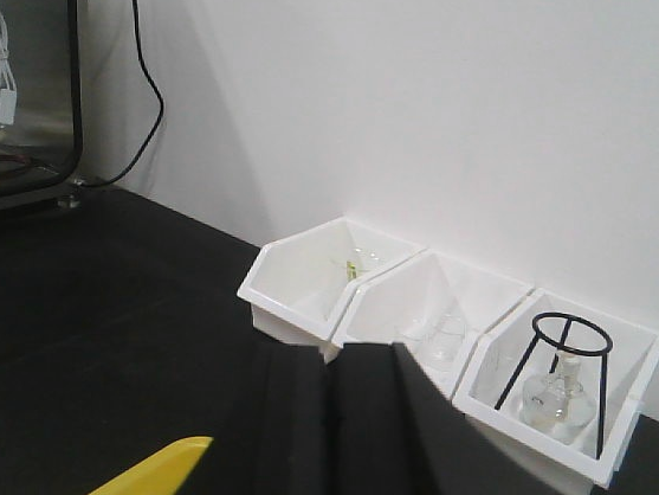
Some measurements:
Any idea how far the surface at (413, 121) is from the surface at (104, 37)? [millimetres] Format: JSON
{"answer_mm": 712}
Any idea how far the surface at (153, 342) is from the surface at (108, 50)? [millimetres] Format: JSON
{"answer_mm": 701}
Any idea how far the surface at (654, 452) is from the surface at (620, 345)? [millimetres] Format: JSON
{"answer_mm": 120}
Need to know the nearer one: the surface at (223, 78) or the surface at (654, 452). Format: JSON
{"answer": "surface at (654, 452)"}
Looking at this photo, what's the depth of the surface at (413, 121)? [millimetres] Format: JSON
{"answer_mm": 808}
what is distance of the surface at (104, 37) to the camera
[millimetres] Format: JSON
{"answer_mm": 1164}
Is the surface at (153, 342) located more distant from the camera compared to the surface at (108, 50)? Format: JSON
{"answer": false}
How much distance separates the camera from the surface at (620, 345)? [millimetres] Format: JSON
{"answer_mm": 701}
